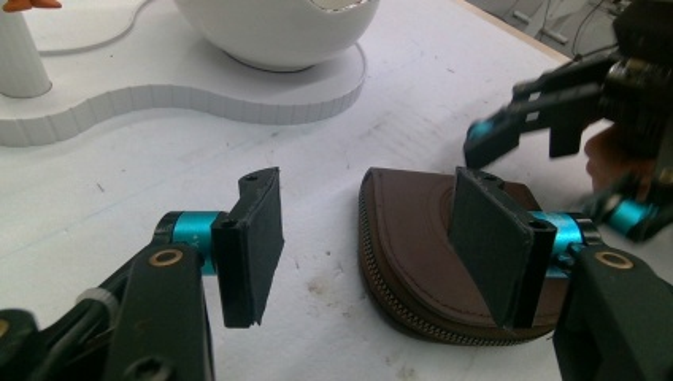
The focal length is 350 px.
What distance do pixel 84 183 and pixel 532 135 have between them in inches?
12.74

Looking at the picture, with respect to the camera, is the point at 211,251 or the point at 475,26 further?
the point at 475,26

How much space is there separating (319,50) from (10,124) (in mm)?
157

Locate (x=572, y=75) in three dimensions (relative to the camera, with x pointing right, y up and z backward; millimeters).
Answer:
(144, 71, -209)

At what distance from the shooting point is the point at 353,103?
0.842ft

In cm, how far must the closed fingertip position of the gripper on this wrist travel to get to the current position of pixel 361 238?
5.7

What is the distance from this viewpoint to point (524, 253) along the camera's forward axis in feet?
0.237

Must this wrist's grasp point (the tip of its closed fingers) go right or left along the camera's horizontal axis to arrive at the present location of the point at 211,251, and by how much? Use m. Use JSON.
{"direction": "left", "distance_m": 0.038}

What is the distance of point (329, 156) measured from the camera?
0.212m

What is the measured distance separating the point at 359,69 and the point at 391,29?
137mm

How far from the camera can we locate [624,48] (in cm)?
18.1

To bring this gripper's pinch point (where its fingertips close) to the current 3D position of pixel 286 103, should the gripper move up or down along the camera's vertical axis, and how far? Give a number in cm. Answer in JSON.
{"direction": "up", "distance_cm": 6.1}

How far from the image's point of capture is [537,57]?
44.1cm

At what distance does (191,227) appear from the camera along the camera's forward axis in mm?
81

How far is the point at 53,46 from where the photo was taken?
7.49 inches

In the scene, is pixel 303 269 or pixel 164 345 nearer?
pixel 164 345

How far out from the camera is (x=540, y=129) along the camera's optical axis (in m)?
0.208

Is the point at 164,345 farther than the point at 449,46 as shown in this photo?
No

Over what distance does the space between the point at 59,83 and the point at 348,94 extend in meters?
0.166

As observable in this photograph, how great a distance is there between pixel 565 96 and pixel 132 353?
0.237 meters

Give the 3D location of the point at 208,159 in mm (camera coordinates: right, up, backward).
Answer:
(-69, 17, -185)

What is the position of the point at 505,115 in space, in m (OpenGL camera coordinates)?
(0.103, 0.046, -0.210)

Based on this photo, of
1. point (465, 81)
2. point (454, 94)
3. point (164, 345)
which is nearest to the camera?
point (164, 345)

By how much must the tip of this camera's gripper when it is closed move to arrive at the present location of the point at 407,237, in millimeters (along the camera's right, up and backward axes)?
(23, -14, -45)

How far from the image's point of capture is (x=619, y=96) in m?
0.189

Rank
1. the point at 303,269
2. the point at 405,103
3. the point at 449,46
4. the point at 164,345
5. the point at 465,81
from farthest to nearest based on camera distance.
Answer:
the point at 449,46
the point at 465,81
the point at 405,103
the point at 303,269
the point at 164,345

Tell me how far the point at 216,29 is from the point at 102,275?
0.142m
